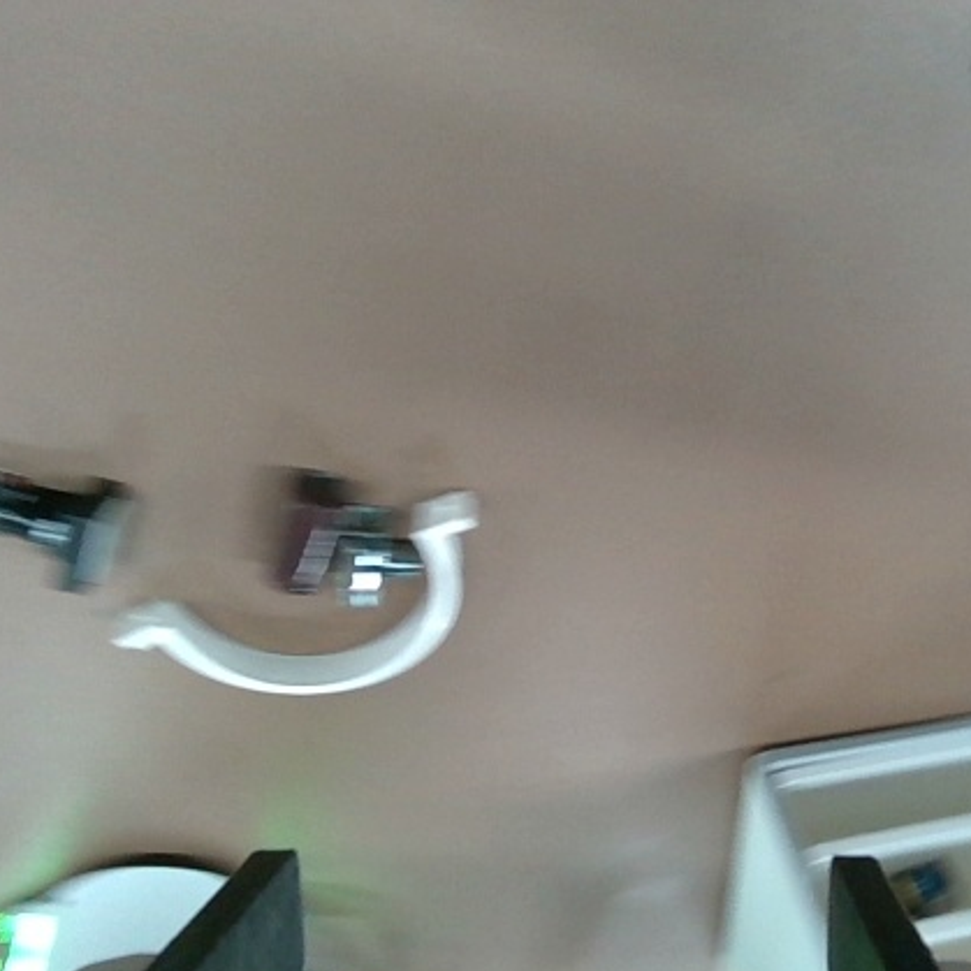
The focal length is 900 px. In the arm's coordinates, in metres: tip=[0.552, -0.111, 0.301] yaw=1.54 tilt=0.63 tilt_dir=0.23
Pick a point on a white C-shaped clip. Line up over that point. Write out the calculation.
White C-shaped clip: at (168, 626)
Where the gripper would land: (467, 275)
Gap right in the image ≈ -0.181 m
Gap up in the image ≈ -0.173 m
Image right, in the arm's axes = (cos(yaw), sin(yaw)) = (cos(1.54), sin(1.54)) = (0.031, 1.000)
Image up, in the arm's axes = (-sin(yaw), cos(yaw)) = (-1.000, 0.031)
Move = gap right × image right + gap up × image up = -0.181 × (0.031, 1.000) + (-0.173) × (-1.000, 0.031) = (0.167, -0.186) m
Target = tip + move = (0.552, -0.111) + (0.167, -0.186) = (0.719, -0.297) m
Length of the move = √(0.167² + (-0.186)²) = 0.250 m
Lined up before the move (within 0.02 m)? 0.250 ≥ 0.02, so no
